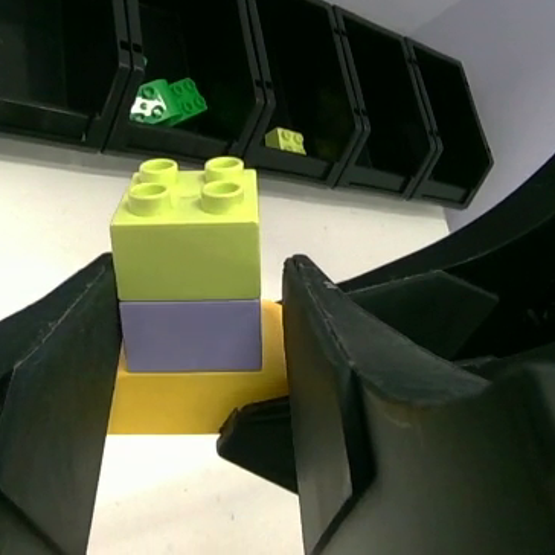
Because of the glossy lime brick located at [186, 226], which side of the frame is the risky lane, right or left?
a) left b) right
a
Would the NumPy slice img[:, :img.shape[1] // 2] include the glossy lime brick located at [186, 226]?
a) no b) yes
b
